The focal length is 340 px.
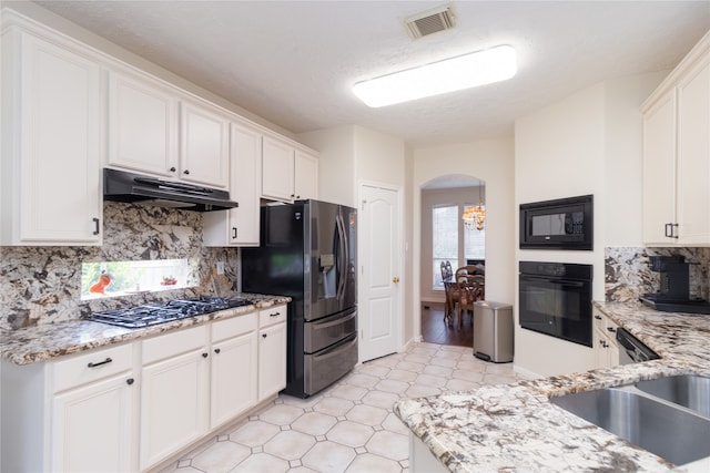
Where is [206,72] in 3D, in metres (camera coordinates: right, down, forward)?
(-1.13, -1.25, 2.56)

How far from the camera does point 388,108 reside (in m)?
3.25

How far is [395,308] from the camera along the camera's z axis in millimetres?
4086

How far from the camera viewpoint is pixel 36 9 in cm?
183

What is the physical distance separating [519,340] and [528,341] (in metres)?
0.12

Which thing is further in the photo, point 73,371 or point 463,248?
point 463,248

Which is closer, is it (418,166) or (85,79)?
(85,79)

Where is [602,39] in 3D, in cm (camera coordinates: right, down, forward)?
(159, -127, 216)

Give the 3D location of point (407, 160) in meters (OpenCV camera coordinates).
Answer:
(0.70, -1.02, 4.47)

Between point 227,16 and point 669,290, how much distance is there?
336 cm

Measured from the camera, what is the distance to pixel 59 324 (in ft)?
6.17

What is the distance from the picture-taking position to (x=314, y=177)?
3.75 metres

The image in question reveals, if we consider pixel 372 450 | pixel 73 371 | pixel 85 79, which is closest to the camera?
pixel 73 371

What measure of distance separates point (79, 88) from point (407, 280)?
3621 millimetres

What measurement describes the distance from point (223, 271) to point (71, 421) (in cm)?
160

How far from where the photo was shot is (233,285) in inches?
122

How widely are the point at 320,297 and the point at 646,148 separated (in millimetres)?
2797

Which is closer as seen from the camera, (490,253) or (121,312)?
(121,312)

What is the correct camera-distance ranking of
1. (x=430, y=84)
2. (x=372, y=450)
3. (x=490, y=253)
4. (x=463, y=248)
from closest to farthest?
1. (x=372, y=450)
2. (x=430, y=84)
3. (x=490, y=253)
4. (x=463, y=248)

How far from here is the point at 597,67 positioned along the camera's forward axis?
249 centimetres

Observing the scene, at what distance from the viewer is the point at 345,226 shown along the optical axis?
334 cm

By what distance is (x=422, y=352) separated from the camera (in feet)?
13.5

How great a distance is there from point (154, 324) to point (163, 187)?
31.7 inches
